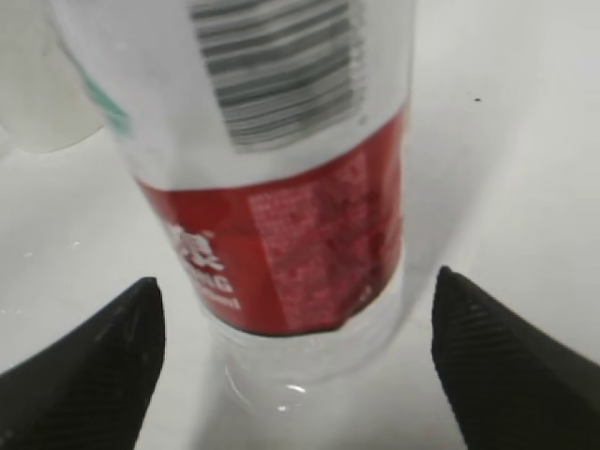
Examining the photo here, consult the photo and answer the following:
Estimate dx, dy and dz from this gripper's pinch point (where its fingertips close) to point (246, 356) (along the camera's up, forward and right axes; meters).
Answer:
(-0.023, 0.029, -0.017)

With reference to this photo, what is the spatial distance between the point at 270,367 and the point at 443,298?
63mm

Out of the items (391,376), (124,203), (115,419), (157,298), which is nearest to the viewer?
(115,419)

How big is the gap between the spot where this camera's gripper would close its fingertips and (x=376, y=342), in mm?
39

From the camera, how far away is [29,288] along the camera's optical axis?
0.19 metres

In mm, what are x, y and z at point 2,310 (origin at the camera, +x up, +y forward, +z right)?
(-40, 181, -117)

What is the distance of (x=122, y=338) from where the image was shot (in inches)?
3.73

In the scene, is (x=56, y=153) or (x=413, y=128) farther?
(x=56, y=153)

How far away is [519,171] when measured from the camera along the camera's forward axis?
0.19 metres

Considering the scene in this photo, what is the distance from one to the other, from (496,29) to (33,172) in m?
0.27

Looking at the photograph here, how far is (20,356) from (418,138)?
0.18 meters

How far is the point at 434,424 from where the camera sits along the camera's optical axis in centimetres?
12.7

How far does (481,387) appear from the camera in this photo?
9.4 centimetres

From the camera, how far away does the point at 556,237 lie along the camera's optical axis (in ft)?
0.53

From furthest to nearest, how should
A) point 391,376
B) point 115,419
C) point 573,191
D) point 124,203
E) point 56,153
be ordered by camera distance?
point 56,153, point 124,203, point 573,191, point 391,376, point 115,419

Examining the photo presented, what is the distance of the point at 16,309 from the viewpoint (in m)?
0.18

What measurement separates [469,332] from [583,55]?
204 mm

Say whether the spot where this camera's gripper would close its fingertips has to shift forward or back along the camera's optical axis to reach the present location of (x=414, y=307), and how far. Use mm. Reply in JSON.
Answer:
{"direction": "forward", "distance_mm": 31}

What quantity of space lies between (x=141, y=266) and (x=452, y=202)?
0.13 metres

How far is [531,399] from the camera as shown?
0.07m

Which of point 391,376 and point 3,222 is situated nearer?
point 391,376

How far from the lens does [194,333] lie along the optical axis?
0.524ft

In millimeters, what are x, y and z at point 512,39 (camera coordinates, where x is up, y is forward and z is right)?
(94, 258, 117)

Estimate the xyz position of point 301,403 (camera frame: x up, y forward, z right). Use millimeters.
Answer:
(-58, 137, 0)

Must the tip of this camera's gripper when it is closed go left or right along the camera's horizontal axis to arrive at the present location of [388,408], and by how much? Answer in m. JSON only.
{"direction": "right", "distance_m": 0.026}

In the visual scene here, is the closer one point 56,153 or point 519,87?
point 519,87
